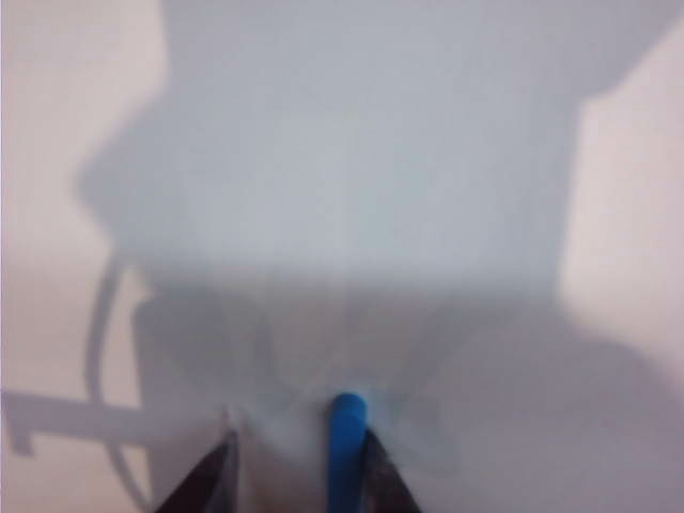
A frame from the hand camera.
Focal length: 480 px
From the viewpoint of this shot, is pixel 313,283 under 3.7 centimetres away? No.
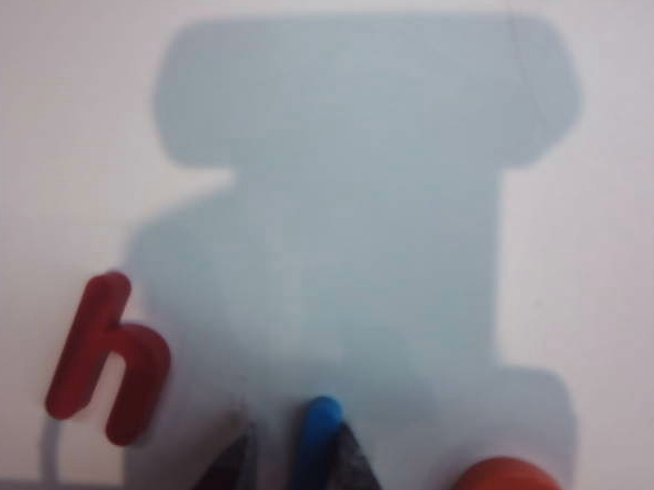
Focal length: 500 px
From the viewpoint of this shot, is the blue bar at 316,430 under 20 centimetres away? Yes.
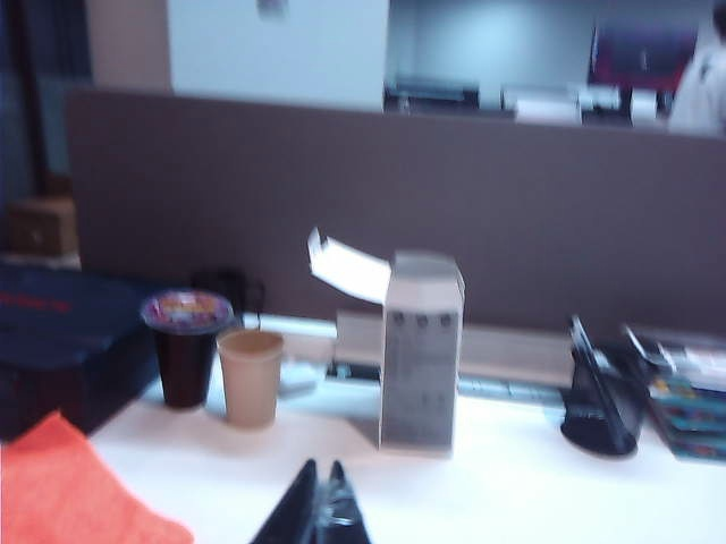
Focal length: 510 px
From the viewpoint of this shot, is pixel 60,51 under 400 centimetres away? Yes.
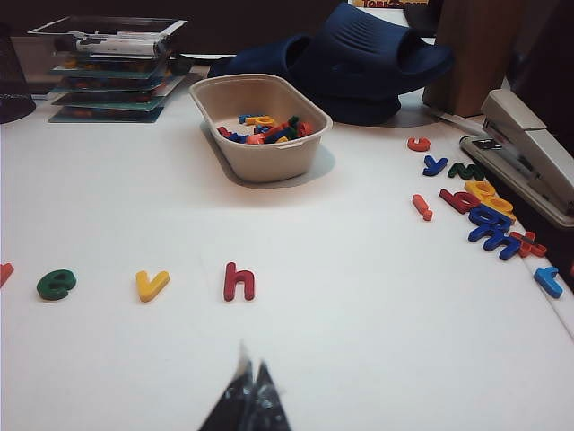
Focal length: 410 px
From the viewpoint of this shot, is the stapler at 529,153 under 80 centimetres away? Yes.
